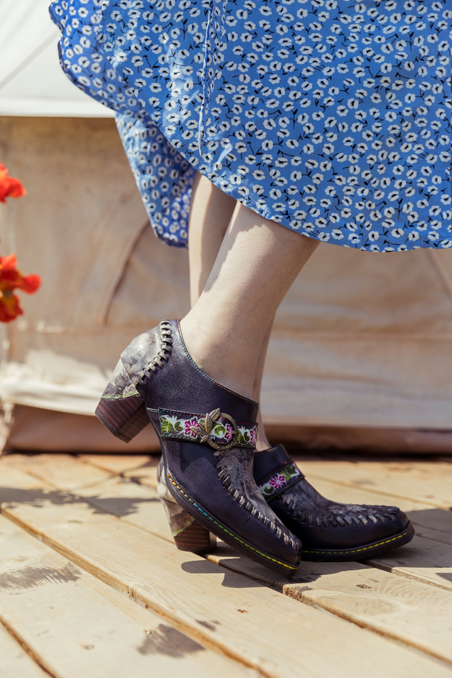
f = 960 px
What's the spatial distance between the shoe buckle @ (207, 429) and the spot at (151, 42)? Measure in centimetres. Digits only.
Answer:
40.2
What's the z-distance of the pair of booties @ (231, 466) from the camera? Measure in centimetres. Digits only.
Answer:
94.7
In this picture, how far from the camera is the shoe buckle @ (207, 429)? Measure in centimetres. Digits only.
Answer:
94.1
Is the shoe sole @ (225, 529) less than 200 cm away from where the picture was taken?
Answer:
Yes.
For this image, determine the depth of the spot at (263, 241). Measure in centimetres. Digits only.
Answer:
95.2
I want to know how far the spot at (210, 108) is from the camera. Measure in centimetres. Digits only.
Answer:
94.9
